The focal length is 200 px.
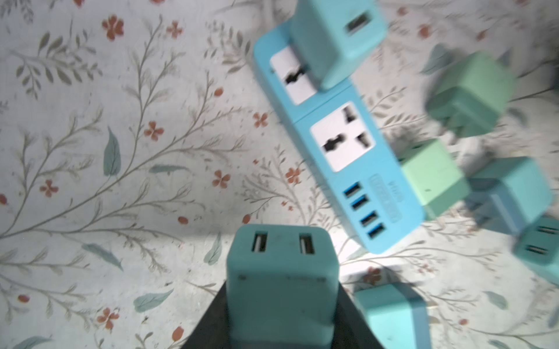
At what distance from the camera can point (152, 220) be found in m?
0.15

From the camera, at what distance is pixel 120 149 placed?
0.15m

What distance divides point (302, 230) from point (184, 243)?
11.5cm

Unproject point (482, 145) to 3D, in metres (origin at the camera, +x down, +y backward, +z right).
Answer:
(-0.024, -0.172, 0.179)

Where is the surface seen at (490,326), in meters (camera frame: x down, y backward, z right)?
(0.126, -0.173, 0.187)

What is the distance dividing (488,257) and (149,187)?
294 mm

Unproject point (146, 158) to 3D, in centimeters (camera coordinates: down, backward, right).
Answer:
(-1.1, -15.3, -10.4)

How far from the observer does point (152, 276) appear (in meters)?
0.15

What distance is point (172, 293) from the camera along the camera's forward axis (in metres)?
0.15

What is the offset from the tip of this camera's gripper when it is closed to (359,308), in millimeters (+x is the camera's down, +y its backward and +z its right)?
(45, -56, 62)

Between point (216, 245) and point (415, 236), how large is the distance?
0.551 feet

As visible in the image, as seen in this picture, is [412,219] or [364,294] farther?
[364,294]

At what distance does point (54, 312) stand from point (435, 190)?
0.30m

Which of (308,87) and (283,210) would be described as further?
(283,210)

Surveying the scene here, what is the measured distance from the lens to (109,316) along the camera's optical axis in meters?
0.15

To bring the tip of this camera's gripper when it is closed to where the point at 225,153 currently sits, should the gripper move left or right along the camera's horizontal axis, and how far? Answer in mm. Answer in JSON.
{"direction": "left", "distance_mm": 43}

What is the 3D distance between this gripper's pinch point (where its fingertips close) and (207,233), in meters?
0.09

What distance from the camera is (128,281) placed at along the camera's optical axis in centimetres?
15.3

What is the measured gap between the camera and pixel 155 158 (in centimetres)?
15.3

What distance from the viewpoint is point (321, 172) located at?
0.434 ft

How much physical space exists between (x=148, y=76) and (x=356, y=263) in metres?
0.22

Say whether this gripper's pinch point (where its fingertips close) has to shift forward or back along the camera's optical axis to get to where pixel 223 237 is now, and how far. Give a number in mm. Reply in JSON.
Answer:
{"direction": "forward", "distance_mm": 63}

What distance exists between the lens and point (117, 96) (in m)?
0.15

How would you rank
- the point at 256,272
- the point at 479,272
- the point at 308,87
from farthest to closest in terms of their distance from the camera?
the point at 479,272
the point at 308,87
the point at 256,272

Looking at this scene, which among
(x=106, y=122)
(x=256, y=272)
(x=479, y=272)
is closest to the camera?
(x=256, y=272)

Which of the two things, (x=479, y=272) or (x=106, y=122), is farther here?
(x=479, y=272)

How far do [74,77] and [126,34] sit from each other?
50mm
